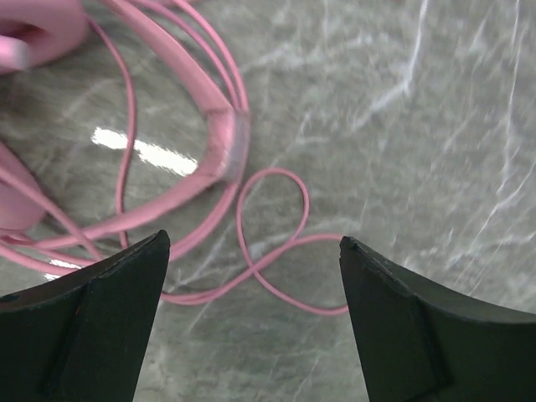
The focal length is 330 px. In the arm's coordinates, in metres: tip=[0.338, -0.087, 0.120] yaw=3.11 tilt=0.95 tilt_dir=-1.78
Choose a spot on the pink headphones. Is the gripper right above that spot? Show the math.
Pink headphones: at (39, 29)
Going straight down, the gripper lands at: (226, 231)
Error right in the picture: about -0.117 m
Error up in the picture: about 0.119 m
Picture right, in the arm's axes = (cos(yaw), sin(yaw)) = (cos(3.11), sin(3.11)) = (-1.000, 0.032)
Picture up, in the arm's axes = (-sin(yaw), cos(yaw)) = (-0.032, -1.000)
Move = error right * picture right + error up * picture up = -0.117 * (-1.000, 0.032) + 0.119 * (-0.032, -1.000) = (0.113, -0.123) m
Target = tip + move = (0.338, -0.087) + (0.113, -0.123) = (0.451, -0.210) m
Distance to move = sqrt(0.113^2 + (-0.123)^2) = 0.167 m
Lined up (within 0.02 m)? 0.167 >= 0.02, so no
